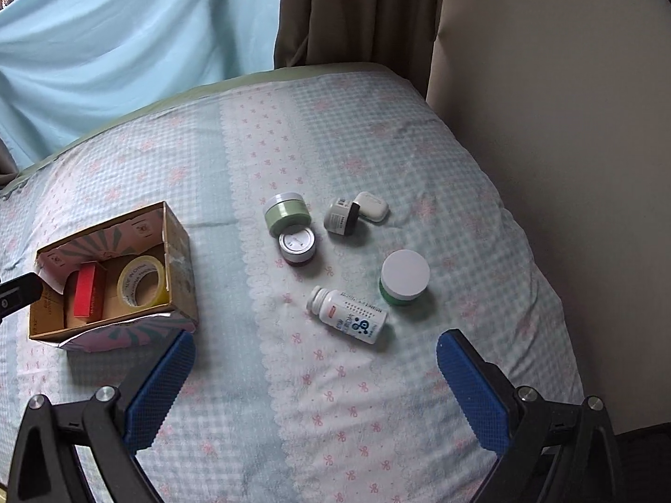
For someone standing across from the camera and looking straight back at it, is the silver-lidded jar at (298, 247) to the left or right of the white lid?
right
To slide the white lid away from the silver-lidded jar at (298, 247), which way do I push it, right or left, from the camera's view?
right
